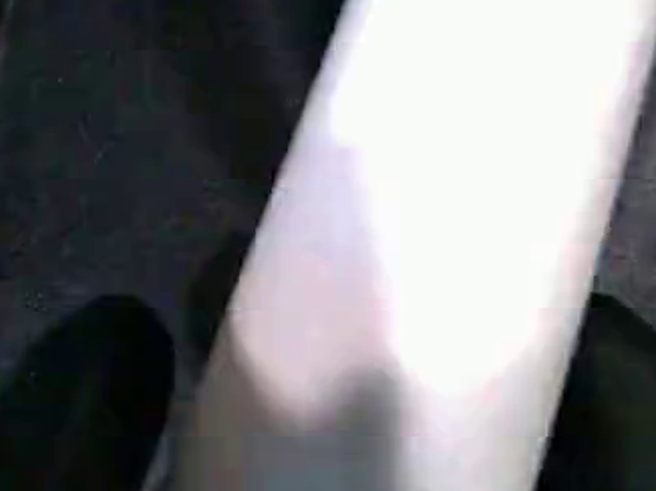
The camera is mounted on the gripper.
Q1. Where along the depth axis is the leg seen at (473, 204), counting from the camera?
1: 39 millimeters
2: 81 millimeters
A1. 2

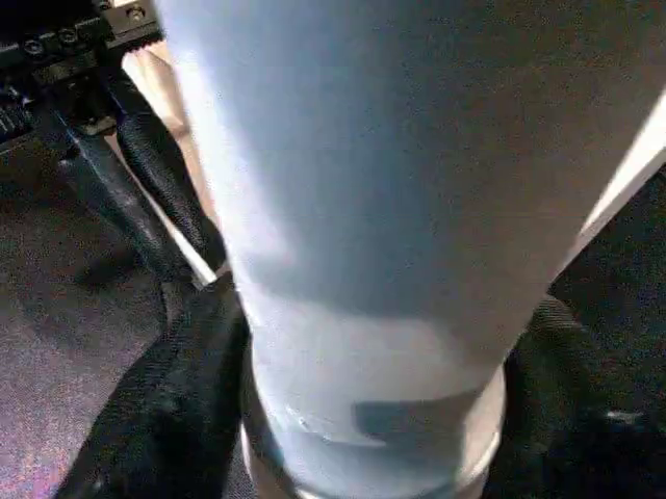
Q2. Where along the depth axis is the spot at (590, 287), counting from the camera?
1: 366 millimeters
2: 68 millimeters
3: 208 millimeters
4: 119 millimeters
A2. 3

